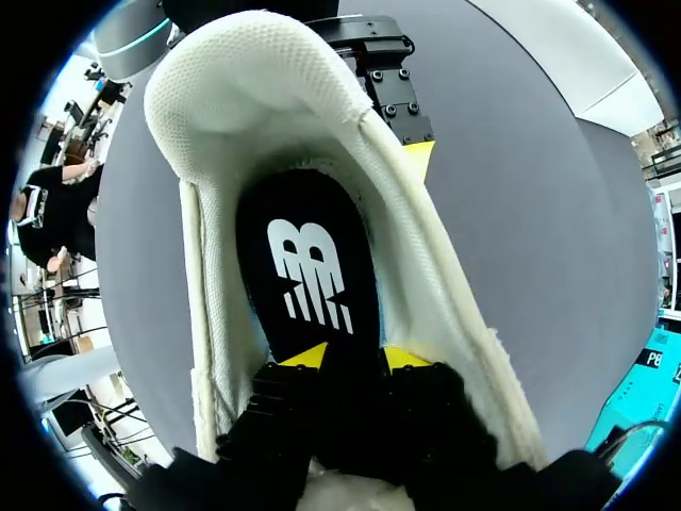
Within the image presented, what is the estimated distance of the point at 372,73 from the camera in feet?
0.253

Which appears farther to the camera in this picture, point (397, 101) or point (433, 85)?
point (433, 85)

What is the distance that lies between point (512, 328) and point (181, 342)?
0.269 metres

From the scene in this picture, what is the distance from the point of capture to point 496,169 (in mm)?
129

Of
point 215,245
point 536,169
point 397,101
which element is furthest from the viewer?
point 536,169

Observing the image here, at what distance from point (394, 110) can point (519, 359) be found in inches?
7.32

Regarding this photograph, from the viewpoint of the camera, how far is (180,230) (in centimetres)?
14.4

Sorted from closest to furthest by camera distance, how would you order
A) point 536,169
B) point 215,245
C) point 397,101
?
point 215,245, point 397,101, point 536,169

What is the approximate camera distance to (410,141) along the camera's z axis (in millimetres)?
86

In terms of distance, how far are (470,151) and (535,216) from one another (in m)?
0.070

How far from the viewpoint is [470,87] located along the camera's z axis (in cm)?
12.9

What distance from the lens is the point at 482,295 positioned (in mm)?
129

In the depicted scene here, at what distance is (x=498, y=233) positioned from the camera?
129 mm

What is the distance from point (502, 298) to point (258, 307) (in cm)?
15.0

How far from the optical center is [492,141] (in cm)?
12.9

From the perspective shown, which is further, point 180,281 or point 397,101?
point 180,281

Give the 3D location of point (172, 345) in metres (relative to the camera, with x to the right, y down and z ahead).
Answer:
(-0.169, 0.077, 0.145)

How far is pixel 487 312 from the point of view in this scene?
129mm

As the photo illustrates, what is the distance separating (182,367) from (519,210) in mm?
313

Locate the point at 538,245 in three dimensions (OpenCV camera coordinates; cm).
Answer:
(13.8, -1.3, 12.6)

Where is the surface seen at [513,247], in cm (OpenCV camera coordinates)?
(11.0, -1.0, 12.8)

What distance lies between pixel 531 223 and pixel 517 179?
0.034 metres

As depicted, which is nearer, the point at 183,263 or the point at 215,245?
the point at 215,245
